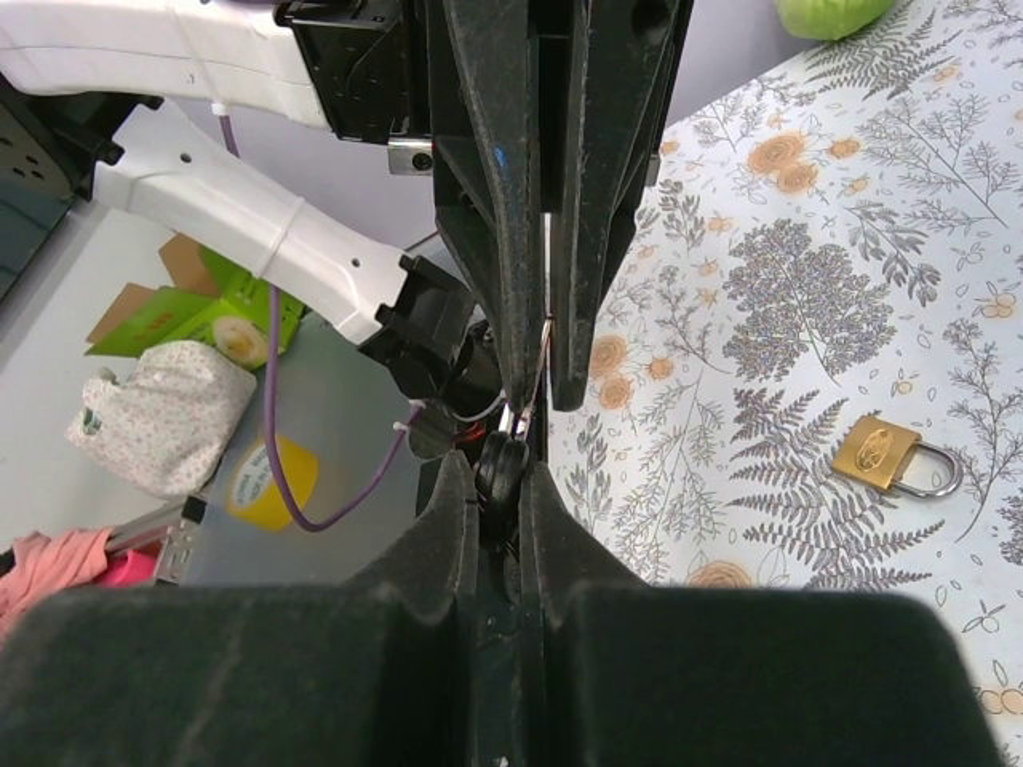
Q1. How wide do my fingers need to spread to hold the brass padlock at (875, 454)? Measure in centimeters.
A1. 3.3 cm

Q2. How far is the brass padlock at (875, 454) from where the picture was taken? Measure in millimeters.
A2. The brass padlock at (875, 454) sits about 335 mm away.

